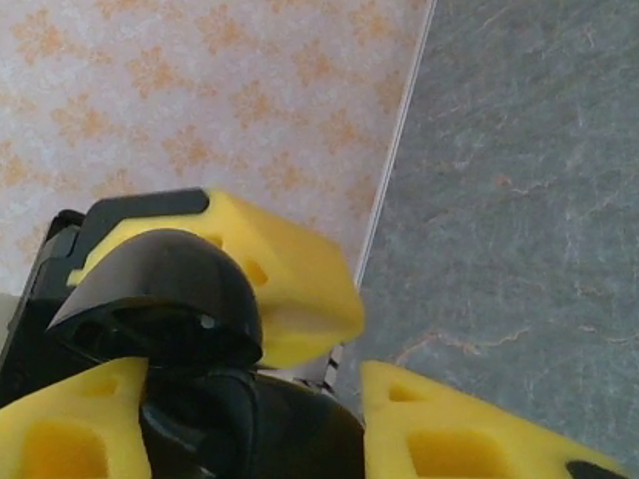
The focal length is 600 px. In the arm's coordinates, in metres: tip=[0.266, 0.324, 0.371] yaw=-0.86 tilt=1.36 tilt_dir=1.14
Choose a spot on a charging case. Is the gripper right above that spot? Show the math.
Charging case: at (228, 459)
Going straight down, the gripper lands at: (267, 393)
Offset right in the image ≈ 0.014 m, ignoring height (the point only appears left of the landing spot because of the viewpoint)
Offset up in the image ≈ -0.013 m
Image right, in the arm's axes = (cos(yaw), sin(yaw)) = (cos(-0.86), sin(-0.86)) = (0.652, -0.758)
Image up, in the arm's axes = (-sin(yaw), cos(yaw)) = (0.758, 0.652)
Move = offset right · image right + offset up · image up = 0.014 · (0.652, -0.758) + (-0.013) · (0.758, 0.652) = (-0.001, -0.019) m
Target = tip + move = (0.266, 0.324) + (-0.001, -0.019) = (0.265, 0.305) m
Length of the move = √((-0.001)² + (-0.019)²) = 0.019 m
Lined up (within 0.02 m)? 0.019 < 0.02, so yes
